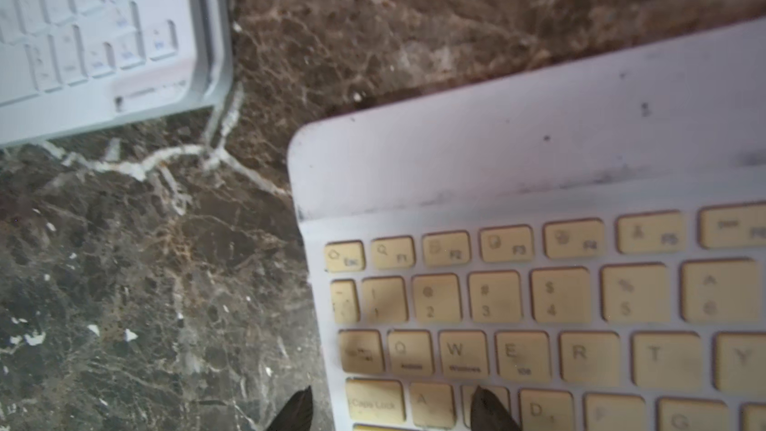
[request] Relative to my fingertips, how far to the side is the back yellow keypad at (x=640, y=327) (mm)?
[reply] Right: 63mm
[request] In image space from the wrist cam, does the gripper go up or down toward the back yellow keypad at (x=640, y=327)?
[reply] Up
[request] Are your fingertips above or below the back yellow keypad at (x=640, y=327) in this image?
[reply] Below
